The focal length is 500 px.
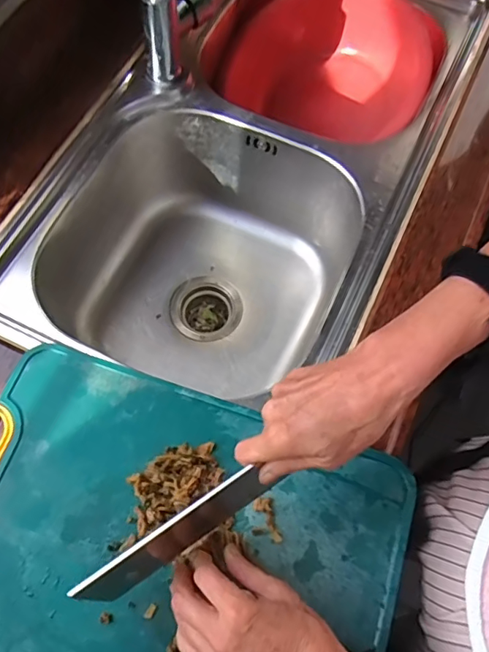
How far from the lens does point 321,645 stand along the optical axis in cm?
32.8

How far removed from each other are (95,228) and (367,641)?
0.629 m

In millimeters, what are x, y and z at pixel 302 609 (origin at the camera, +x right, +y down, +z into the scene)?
(41, 201, 347)

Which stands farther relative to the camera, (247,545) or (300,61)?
(300,61)

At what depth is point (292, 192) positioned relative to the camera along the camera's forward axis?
29.34 inches

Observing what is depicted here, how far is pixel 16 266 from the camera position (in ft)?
1.903

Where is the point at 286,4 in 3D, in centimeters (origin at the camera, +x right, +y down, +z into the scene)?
(6.7, -51.9, 84.0)

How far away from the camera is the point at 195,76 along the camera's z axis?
0.707 m

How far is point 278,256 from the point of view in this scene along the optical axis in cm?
80.9

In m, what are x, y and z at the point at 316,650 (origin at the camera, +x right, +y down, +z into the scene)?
(0.048, 0.215, 0.324)

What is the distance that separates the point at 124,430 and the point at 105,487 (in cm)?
5.5

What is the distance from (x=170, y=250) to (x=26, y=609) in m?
0.564

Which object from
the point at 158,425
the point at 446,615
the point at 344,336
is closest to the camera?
the point at 446,615

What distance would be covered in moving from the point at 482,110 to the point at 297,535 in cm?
151.5

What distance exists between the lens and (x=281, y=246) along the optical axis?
2.641 ft

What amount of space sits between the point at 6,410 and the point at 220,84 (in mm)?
667

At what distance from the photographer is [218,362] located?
0.734 metres

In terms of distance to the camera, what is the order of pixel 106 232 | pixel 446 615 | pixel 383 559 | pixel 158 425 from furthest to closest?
1. pixel 106 232
2. pixel 158 425
3. pixel 383 559
4. pixel 446 615

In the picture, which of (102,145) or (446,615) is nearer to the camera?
(446,615)

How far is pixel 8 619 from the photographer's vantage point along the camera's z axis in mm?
397

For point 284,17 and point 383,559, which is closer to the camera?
point 383,559

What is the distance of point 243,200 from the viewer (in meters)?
0.799

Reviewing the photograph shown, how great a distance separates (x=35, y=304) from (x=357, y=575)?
42.8 centimetres
